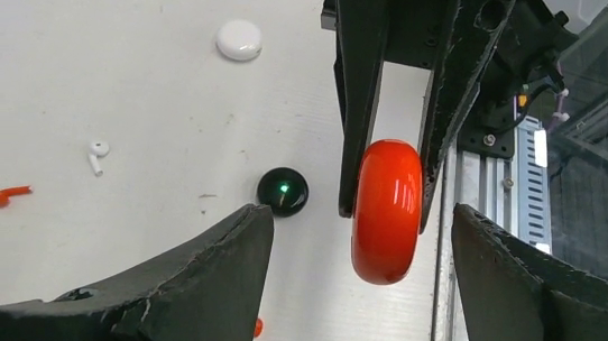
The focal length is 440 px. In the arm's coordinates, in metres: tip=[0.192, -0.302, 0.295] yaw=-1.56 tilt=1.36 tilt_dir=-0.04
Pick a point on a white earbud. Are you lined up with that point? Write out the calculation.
White earbud: at (98, 148)
Where the gripper would land, going straight down: (359, 214)
Offset right in the picture ≈ -0.193 m
Offset up in the picture ≈ 0.138 m
Picture right, in the arm's axes = (cos(yaw), sin(yaw)) = (cos(-1.56), sin(-1.56)) = (0.011, -1.000)
Picture up, in the arm's axes = (-sin(yaw), cos(yaw)) = (1.000, 0.011)
Move = offset right * picture right + offset up * picture up = -0.193 * (0.011, -1.000) + 0.138 * (1.000, 0.011) = (0.136, 0.195) m
Target = tip + move = (0.192, -0.302) + (0.136, 0.195) = (0.328, -0.107) m
Length of the move = sqrt(0.136^2 + 0.195^2) = 0.238 m
Lined up (within 0.02 m)? 0.238 >= 0.02, so no
